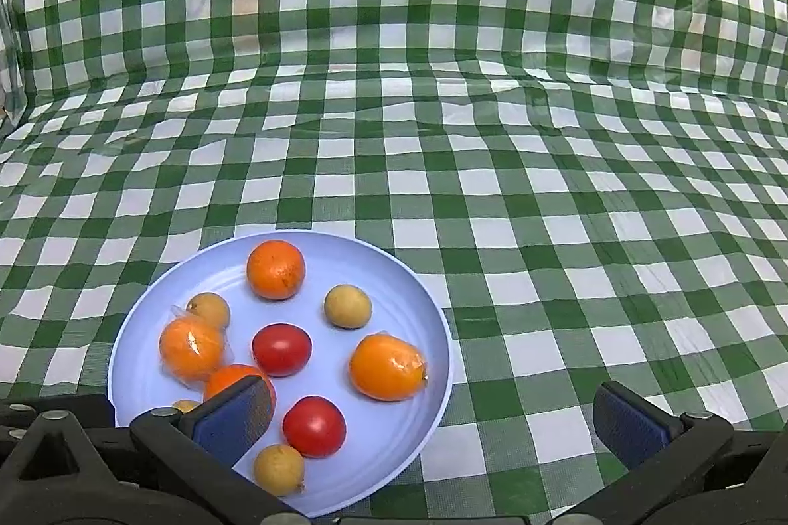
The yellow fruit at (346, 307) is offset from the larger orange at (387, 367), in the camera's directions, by 1.1 inches left, 1.1 inches up and 1.4 inches forward.
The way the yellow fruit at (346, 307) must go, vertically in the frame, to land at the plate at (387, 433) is down.
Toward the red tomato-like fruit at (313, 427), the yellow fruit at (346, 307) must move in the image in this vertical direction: down.
